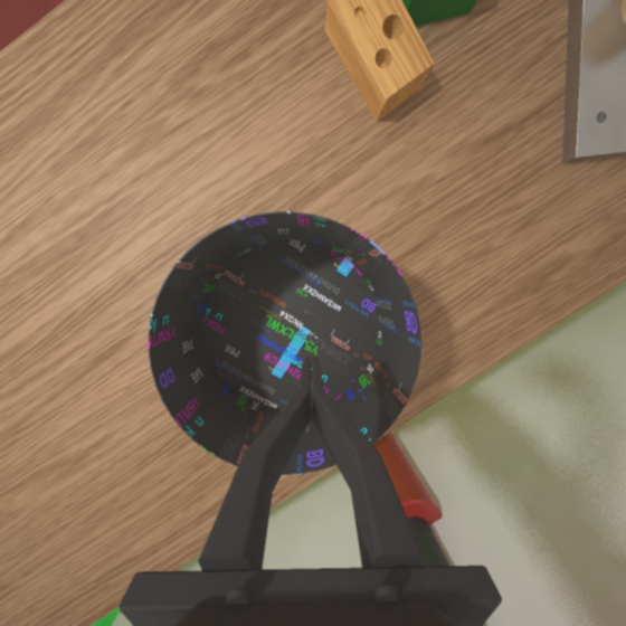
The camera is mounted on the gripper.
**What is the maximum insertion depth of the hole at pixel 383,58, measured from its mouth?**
Roughly 0.011 m

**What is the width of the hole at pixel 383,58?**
Roughly 0.016 m

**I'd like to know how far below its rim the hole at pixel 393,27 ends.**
Roughly 0.015 m

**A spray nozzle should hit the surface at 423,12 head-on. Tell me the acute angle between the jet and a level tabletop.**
Roughly 0°

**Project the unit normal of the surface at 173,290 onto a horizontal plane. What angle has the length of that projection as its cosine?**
Roughly 0°

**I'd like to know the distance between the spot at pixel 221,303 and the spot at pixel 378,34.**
Roughly 0.300 m

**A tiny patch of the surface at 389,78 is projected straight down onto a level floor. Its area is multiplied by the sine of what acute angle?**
Roughly 90°

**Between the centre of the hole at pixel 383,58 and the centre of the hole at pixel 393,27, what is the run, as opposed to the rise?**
Roughly 0.026 m

